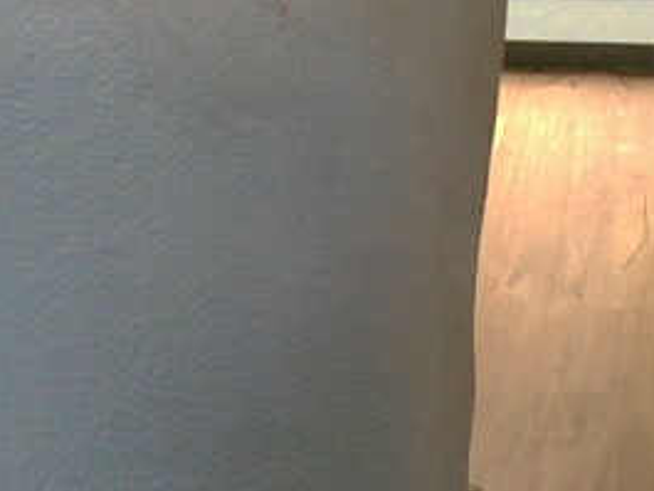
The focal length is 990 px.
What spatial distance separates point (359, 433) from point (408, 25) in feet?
0.097

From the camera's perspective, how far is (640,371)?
688 mm

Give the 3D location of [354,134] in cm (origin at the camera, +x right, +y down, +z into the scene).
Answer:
(0.2, -0.8, 6.8)

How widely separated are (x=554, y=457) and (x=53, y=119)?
63.3 cm

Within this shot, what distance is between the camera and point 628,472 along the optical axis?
0.634 meters

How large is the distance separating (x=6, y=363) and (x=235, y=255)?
0.016 meters

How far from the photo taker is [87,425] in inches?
2.37

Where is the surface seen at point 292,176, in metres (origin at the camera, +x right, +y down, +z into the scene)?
(-0.002, -0.005, 0.066)

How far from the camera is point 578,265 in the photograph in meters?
0.775

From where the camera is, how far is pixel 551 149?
34.84 inches

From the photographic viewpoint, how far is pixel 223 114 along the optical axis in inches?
2.55

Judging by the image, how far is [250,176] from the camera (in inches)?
2.55

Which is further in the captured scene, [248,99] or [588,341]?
[588,341]

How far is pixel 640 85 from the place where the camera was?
91.9 centimetres

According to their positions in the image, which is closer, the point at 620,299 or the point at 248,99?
the point at 248,99

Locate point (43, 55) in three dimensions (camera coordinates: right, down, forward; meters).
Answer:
(-0.018, -0.012, 0.063)

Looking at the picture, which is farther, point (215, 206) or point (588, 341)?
point (588, 341)

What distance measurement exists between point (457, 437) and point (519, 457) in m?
0.608

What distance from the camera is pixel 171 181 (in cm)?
6.3

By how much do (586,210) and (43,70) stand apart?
2.590 ft
